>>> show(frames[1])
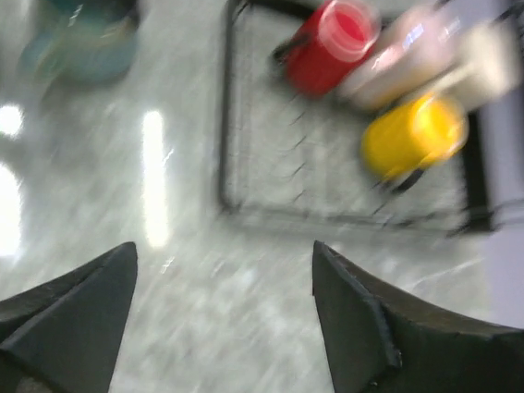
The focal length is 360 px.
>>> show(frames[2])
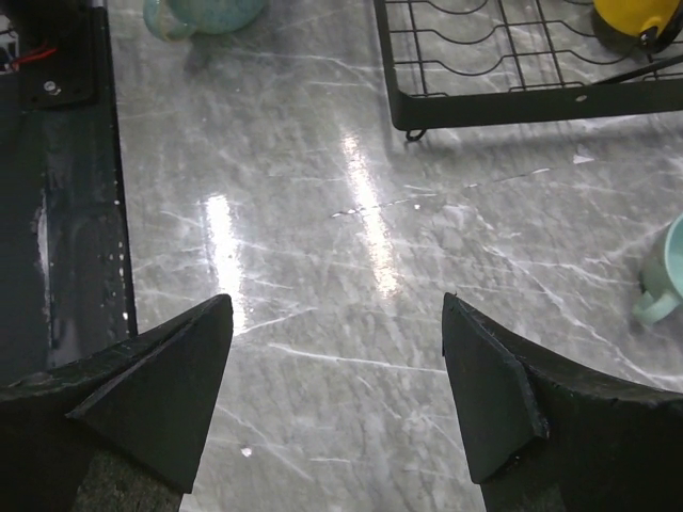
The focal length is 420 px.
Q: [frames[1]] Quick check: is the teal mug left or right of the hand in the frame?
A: left
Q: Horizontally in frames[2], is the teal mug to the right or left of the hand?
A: left
